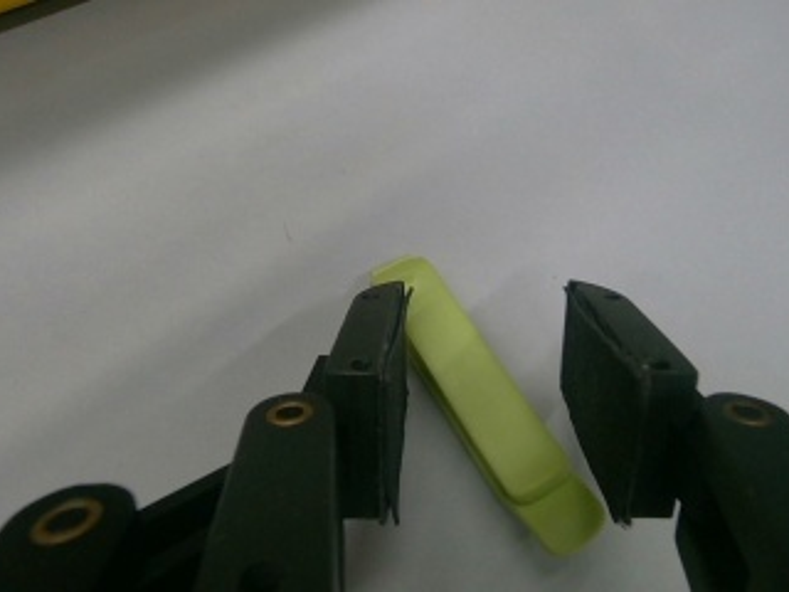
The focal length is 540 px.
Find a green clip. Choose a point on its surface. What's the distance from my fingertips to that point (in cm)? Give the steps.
Where the fingertips would meet: pixel (477, 331), depth ~ 11.4 cm
Green clip: pixel (509, 440), depth ~ 9.9 cm
Ahead = object depth - fingertip depth = 9.9 - 11.4 = -1.5 cm
Right of the fingertips ~ 0.5 cm
Down from the fingertips ~ 1.9 cm
Total distance = sqrt(ahead**2 + right**2 + down**2) = sqrt((-1.5)**2 + 0.5**2 + 1.9**2) = 2.5 cm
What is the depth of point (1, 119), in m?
0.141
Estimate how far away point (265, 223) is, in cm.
13.1
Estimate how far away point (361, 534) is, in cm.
9.9
